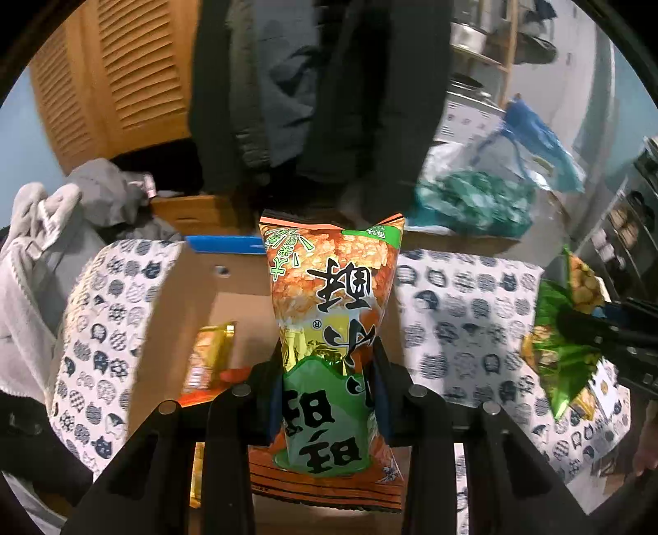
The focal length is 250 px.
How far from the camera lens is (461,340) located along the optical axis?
0.982 ft

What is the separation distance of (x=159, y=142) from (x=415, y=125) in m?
0.643

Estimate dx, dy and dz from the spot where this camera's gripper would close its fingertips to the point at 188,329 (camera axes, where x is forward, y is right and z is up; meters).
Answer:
(0.129, -0.162, -0.025)

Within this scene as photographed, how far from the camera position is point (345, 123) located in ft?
1.552

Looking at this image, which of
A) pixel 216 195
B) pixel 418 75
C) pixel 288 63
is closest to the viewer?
pixel 418 75

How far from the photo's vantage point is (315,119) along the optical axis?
0.458m

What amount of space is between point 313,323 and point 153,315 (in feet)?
0.627

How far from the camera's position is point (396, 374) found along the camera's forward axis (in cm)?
8.6

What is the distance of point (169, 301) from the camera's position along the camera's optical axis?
0.733 feet

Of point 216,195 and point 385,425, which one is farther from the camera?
point 216,195

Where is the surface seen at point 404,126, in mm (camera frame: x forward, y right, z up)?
(354, 128, 253)

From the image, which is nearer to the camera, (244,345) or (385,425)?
(385,425)

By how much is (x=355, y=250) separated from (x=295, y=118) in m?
0.479

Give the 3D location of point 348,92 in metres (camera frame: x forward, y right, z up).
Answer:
(0.414, 0.043, 0.378)

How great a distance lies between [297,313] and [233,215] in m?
0.732

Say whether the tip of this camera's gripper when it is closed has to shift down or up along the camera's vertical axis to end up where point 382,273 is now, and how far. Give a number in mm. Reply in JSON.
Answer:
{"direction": "up", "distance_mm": 37}

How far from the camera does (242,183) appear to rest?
538 mm

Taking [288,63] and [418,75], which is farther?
[288,63]

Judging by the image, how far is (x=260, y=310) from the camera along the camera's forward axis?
328 mm

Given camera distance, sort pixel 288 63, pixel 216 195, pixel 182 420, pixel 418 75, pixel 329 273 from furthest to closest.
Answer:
pixel 216 195, pixel 288 63, pixel 418 75, pixel 329 273, pixel 182 420

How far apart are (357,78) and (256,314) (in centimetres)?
48.2

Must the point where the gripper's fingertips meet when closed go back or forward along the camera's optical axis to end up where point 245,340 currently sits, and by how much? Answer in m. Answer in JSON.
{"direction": "forward", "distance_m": 0.171}

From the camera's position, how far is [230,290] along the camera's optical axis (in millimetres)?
335

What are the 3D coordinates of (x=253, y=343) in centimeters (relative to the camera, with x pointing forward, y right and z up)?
(30.0, -9.3, -8.3)

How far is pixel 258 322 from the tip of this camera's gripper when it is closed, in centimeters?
20.8

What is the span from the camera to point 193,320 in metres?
0.272

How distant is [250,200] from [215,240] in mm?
582
